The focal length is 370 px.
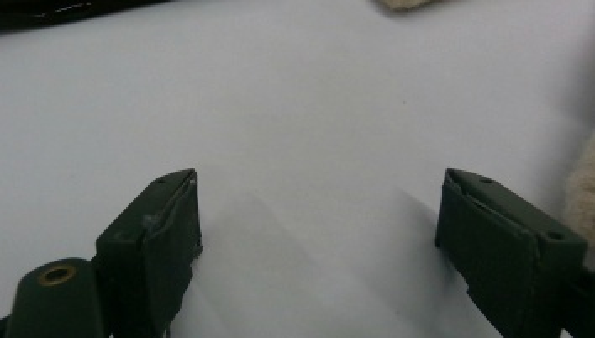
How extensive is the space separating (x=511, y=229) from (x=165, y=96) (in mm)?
116

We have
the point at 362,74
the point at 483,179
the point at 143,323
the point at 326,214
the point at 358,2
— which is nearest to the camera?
the point at 143,323

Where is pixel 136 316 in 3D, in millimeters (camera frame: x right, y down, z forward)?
(-28, 26, 63)

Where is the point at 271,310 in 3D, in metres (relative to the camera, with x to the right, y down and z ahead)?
(-0.007, 0.038, 0.097)

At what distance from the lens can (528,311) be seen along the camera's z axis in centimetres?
6.5

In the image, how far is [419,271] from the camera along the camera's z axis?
4.07 inches

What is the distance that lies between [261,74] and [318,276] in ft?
0.258

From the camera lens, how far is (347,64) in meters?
0.143

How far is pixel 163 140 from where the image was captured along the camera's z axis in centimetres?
12.4

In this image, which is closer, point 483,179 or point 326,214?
point 483,179

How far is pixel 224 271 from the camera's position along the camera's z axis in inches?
4.03

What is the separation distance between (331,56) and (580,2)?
11.8 cm

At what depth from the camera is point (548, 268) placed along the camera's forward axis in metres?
0.063

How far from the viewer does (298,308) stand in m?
0.098

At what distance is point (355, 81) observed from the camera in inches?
5.46

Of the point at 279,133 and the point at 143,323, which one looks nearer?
the point at 143,323

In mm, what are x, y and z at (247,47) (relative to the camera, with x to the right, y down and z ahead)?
(-20, -49, 147)

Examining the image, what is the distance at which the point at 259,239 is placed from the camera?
0.352 feet

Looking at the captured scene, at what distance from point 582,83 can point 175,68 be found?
0.511 ft

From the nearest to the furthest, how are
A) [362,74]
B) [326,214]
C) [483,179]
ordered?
[483,179] < [326,214] < [362,74]

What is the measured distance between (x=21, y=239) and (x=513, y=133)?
16.2cm

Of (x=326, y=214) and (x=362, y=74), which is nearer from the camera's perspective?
(x=326, y=214)

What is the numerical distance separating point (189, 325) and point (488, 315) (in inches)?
2.81
